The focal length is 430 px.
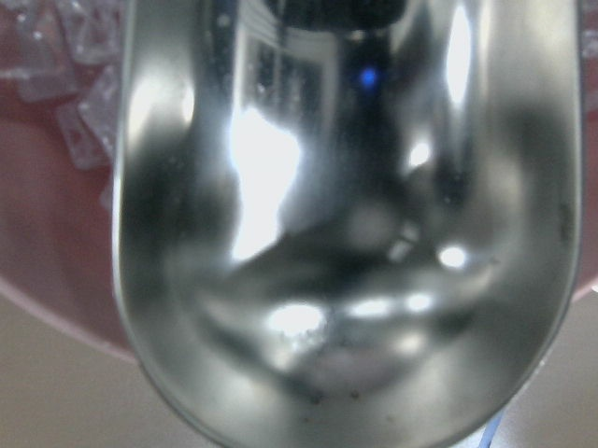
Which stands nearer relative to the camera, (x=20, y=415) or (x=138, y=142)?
(x=138, y=142)

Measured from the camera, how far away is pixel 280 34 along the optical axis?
0.310 ft

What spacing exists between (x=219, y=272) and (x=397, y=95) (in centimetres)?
5.9

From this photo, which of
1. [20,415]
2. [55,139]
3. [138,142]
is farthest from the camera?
[20,415]

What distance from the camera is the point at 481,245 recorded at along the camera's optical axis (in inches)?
4.04

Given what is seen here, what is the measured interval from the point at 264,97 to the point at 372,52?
2.7cm

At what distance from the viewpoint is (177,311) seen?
93mm

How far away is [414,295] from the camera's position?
0.10 m

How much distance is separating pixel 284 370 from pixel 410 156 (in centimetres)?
5.9

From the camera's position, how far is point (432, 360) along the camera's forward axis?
10.2 centimetres

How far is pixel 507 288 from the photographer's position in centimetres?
10.1

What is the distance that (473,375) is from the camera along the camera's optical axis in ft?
0.33

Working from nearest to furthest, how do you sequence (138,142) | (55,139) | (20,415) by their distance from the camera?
(138,142) → (55,139) → (20,415)

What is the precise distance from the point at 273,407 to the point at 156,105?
6.9 cm

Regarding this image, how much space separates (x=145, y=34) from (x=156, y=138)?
0.064 feet

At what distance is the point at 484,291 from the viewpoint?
0.337ft

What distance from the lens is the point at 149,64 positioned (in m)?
0.08

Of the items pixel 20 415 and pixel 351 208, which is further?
pixel 20 415

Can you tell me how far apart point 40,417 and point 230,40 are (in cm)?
26.0

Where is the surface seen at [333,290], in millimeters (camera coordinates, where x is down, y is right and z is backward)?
(16, 8, -104)

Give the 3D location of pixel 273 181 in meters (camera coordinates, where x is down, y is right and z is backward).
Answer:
(-0.010, -0.006, -0.101)

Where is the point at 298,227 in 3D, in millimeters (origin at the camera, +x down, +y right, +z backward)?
(1, 0, -103)
